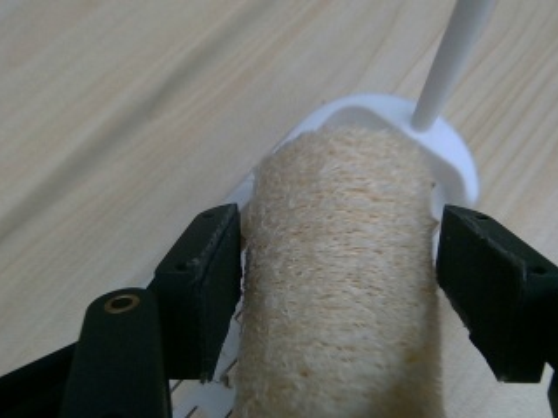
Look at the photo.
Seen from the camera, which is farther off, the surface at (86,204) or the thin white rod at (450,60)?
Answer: surface at (86,204)
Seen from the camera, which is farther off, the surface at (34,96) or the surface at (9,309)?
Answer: surface at (34,96)
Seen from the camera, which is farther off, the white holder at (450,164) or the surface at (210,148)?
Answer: surface at (210,148)
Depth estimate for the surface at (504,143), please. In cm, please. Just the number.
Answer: 13.6
